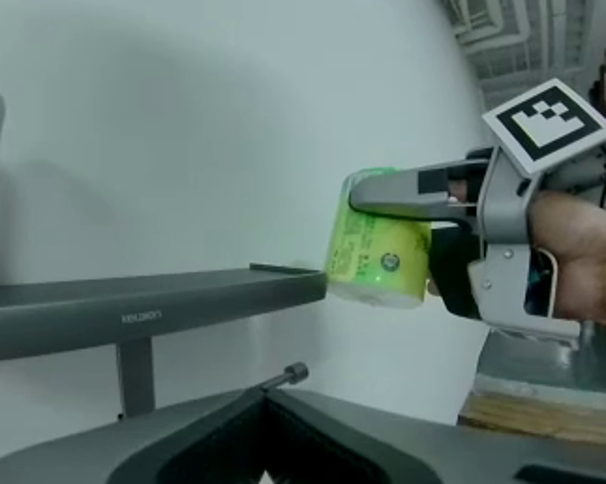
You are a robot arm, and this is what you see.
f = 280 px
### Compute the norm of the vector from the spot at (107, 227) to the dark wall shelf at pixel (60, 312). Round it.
~4 inches

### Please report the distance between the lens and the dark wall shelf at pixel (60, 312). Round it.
~3 inches

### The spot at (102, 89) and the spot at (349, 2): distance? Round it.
~20 inches

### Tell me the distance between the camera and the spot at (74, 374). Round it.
~6 inches

